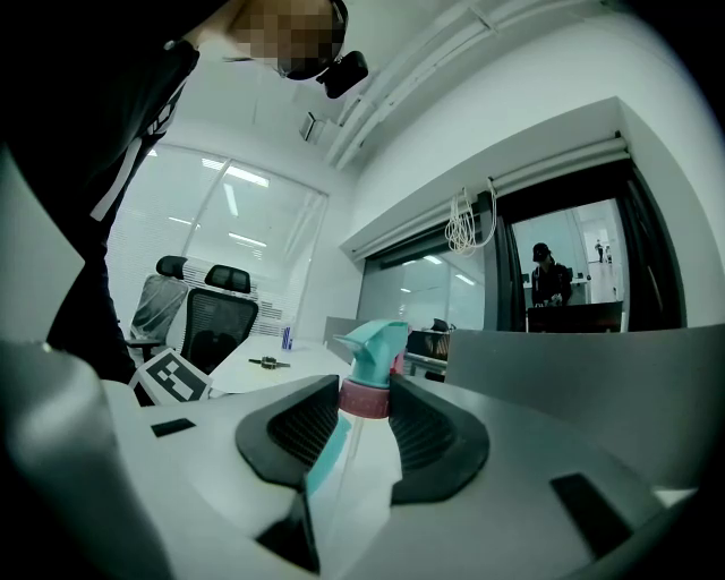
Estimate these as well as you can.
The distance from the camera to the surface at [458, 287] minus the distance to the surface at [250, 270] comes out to -0.20 meters.
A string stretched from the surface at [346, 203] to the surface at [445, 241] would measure 1.22 meters.
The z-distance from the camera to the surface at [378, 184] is 1.35 meters.
